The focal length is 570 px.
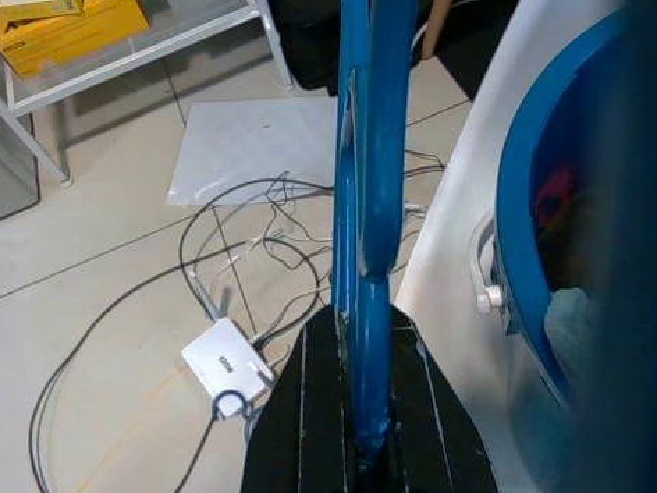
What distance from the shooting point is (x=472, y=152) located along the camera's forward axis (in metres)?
0.448

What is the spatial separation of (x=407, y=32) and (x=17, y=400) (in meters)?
1.076

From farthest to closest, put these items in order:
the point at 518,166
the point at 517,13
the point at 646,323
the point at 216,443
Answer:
the point at 216,443 → the point at 517,13 → the point at 518,166 → the point at 646,323

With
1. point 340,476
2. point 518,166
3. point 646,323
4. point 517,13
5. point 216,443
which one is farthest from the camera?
point 216,443

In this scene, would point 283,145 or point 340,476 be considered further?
point 283,145

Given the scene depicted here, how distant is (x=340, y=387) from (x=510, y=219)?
0.185 metres

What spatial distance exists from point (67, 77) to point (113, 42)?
106 mm

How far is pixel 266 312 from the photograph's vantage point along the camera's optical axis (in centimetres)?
93.8

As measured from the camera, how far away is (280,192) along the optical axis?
103.8 centimetres

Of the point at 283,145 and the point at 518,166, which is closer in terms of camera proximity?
the point at 518,166

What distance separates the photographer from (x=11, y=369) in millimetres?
978

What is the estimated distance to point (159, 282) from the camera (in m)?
0.999

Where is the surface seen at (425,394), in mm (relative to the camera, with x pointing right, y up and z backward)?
(13, -20, -76)

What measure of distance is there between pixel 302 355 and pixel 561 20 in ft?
1.227

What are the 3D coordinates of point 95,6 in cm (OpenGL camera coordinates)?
(-39.5, 40.6, -95.4)

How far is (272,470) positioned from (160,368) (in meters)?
0.917

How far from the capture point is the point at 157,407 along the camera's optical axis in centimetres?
90.0

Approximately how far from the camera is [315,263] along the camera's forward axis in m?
0.963

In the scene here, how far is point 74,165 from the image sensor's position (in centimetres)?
116.5

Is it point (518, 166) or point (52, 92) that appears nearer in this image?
point (518, 166)

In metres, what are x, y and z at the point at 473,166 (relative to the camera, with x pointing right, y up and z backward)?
(0.115, 0.062, -0.448)

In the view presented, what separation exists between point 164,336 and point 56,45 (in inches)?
21.27

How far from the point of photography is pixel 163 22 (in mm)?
1029
